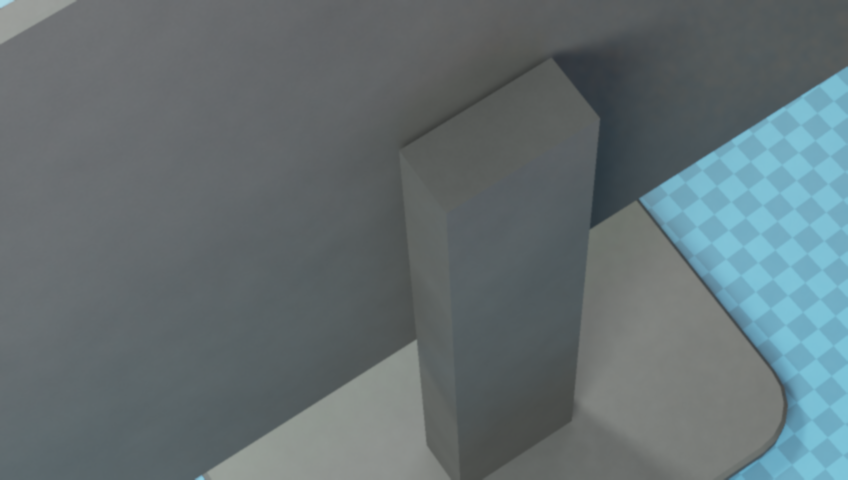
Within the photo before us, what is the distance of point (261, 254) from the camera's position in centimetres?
64.8

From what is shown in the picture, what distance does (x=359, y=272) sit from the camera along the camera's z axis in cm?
70.4

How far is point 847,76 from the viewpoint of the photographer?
96.3 centimetres

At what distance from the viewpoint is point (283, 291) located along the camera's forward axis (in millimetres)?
680

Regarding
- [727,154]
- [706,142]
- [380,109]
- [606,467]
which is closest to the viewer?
[380,109]

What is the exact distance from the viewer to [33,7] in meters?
0.48

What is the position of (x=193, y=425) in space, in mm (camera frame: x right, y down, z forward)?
(-77, 62, 725)

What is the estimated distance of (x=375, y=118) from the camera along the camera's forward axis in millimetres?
619

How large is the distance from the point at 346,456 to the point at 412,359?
5.0 centimetres

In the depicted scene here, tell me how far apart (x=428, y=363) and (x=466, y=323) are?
0.07m

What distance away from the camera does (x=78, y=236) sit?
1.873 feet

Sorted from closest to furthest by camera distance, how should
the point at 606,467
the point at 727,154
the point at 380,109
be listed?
the point at 380,109 → the point at 606,467 → the point at 727,154

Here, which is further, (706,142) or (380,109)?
(706,142)

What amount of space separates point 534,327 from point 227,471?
0.18m

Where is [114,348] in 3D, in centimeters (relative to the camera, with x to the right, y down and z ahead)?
(-9.1, 3.2, 64.0)

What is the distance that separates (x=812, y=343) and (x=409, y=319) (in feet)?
0.73

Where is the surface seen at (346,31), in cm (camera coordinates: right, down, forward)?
(-2.0, -5.4, 56.8)

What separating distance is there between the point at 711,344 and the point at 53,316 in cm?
37.6

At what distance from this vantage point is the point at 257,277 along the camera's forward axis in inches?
25.96

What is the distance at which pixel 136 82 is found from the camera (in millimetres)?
525

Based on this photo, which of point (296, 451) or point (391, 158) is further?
point (296, 451)

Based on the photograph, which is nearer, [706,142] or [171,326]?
[171,326]

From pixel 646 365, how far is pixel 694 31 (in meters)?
0.23
